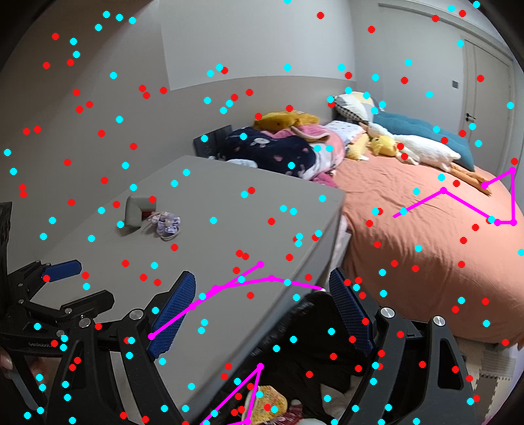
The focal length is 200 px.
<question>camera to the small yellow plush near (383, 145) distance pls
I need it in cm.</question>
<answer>Around 108.3 centimetres</answer>
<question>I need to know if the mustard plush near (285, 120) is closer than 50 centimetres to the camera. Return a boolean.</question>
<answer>False</answer>
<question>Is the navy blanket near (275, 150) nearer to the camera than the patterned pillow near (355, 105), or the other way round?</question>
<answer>The navy blanket</answer>
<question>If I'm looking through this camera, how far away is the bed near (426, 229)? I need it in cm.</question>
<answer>Around 61.1 centimetres</answer>
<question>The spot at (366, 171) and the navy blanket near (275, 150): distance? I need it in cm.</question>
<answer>Around 68.2 centimetres</answer>
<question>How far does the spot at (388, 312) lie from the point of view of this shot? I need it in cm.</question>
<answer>Around 6.9 centimetres</answer>
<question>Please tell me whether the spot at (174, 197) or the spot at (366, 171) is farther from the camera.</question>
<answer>The spot at (366, 171)</answer>
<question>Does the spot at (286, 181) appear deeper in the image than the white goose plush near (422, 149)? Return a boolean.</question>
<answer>False</answer>
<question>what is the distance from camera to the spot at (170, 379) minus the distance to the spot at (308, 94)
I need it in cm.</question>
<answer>Around -93.6 centimetres</answer>
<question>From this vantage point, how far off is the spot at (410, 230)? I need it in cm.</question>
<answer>Around 62.5 centimetres</answer>
